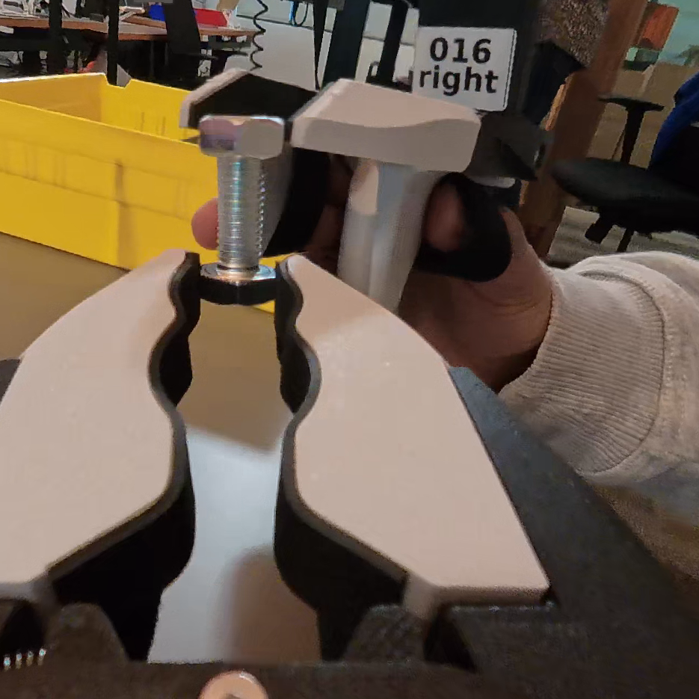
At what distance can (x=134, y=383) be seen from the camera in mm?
87

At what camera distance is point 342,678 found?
56 millimetres

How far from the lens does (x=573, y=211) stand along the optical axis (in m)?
3.980

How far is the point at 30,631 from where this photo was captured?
0.060 metres

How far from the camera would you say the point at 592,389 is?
0.858 feet

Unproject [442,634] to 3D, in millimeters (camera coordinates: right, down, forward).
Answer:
(9, 29, 68)

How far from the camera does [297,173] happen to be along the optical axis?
0.604 feet

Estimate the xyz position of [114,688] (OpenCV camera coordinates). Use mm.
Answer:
(-21, 29, 51)

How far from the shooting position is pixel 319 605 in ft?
0.257

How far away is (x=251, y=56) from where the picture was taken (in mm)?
4240

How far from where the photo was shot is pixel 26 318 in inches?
12.88

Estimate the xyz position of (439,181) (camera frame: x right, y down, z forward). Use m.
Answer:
(0.023, -0.048, 0.173)
